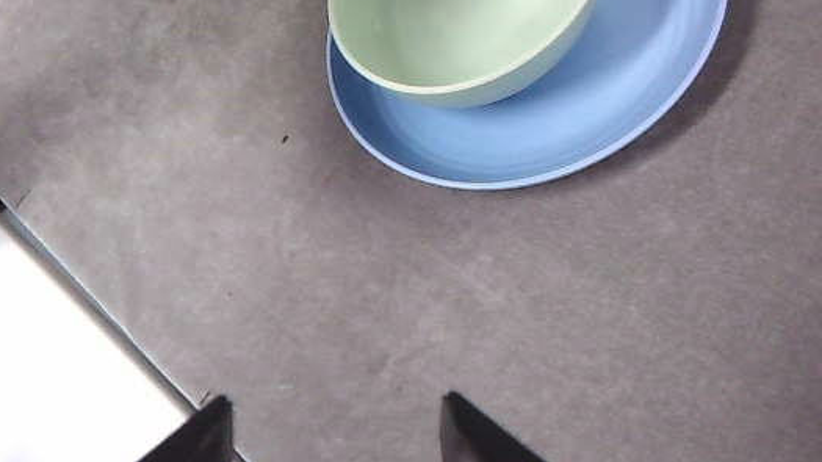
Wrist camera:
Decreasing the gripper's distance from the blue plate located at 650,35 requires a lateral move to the right.
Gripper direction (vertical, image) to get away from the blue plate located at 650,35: down.
